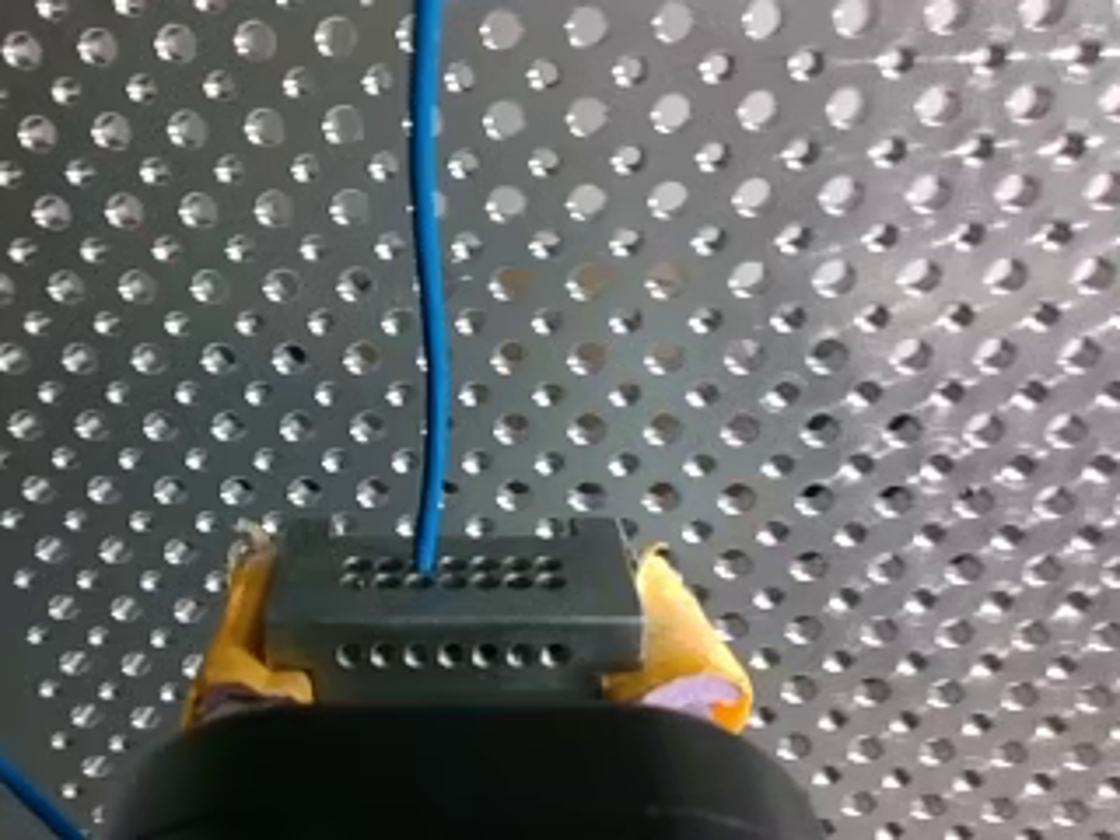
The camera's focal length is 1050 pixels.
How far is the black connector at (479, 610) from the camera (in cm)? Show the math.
Actual size ≈ 4.1 cm
Opposite edges: (267, 610), (638, 610)
Apparent size = 638 - 267 = 371 px
Depth = focal length · actual size / apparent size = 1050 · 4.1 / 371 = 11.6 cm
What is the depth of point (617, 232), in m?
0.264
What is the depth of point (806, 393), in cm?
27.4
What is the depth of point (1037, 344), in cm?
26.2
